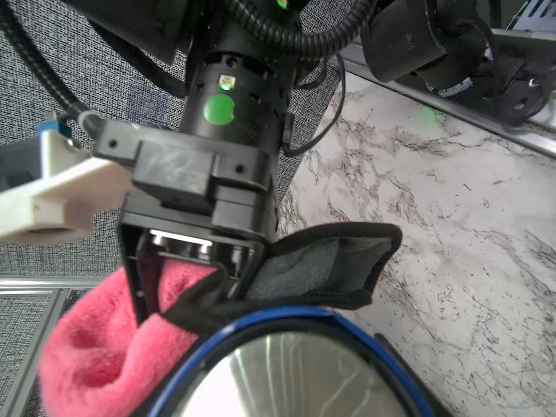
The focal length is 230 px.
1. Which is at a greater distance from the camera, pixel (162, 357) or pixel (122, 277)?
pixel (122, 277)
2. What's the depth of pixel (458, 244) in this frame?
0.259 m
3. What's the depth of pixel (254, 158) in this frame?
0.083 m
4. Is it pixel (377, 34) or pixel (47, 165) that's closer to the camera?
pixel (47, 165)
5. Camera distance of pixel (77, 283)?
0.641 m
6. How distant is pixel (47, 165) from pixel (162, 357)?
0.102 m
